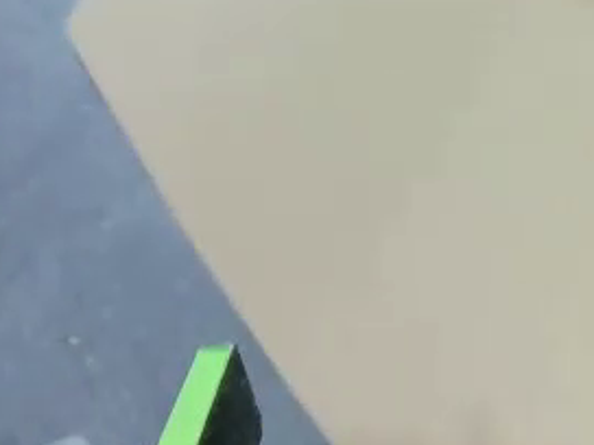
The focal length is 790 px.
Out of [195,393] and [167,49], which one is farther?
[167,49]

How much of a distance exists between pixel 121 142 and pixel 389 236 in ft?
3.828

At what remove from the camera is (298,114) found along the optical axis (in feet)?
1.828

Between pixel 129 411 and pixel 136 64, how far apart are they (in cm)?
100.6

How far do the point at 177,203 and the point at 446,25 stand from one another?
0.759 feet

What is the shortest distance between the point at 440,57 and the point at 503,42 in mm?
47

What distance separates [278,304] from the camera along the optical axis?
52.7 centimetres

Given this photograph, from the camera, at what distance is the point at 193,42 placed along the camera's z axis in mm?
587

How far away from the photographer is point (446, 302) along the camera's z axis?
1.660ft

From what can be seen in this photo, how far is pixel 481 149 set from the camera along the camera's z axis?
525 mm

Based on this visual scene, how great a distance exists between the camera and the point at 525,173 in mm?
516

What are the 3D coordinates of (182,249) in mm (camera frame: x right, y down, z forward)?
(-221, 55, 1516)

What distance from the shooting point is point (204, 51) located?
58.3 centimetres

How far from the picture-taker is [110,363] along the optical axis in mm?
1486

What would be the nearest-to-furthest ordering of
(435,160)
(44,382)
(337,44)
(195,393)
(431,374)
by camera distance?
1. (195,393)
2. (431,374)
3. (435,160)
4. (337,44)
5. (44,382)

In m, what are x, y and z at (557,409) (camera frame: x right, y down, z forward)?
(0.162, 0.122, 0.476)

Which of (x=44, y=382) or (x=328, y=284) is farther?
(x=44, y=382)

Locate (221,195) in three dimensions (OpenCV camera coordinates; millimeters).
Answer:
(-53, -18, 553)

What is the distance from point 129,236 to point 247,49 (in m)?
1.022

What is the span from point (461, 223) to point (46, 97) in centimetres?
134.9

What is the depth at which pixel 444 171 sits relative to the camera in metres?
0.527

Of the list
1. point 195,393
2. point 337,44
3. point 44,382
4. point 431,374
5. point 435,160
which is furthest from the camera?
point 44,382

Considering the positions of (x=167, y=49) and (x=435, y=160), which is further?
(x=167, y=49)
